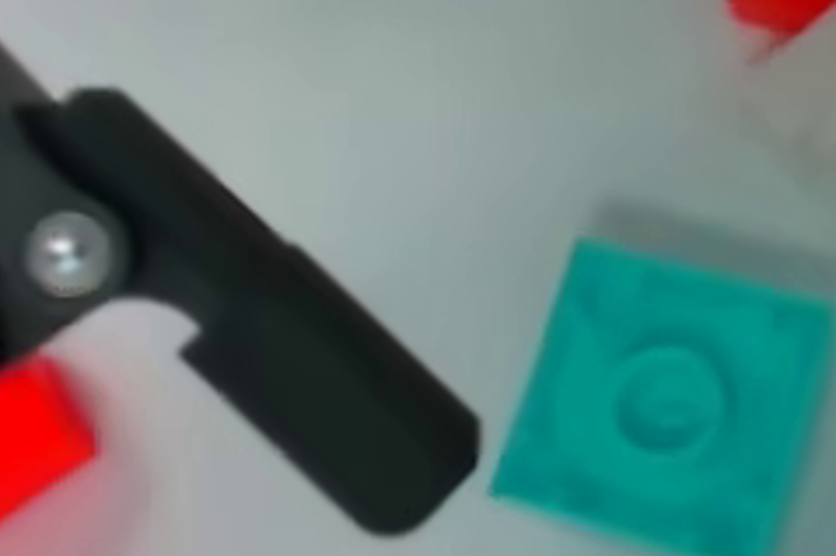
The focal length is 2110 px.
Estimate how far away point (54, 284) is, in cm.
13.6
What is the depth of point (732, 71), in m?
0.259
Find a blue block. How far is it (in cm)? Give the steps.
Location: (673, 403)
Endpoints: (541, 359), (807, 447)
Apparent size = √((807 − 541)² + (447 − 359)²) = 280 px
True size ≈ 3.2 cm
Distance = focal length × true size / apparent size = 2110 × 3.2 / 280 = 24.1 cm
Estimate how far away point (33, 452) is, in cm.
25.0
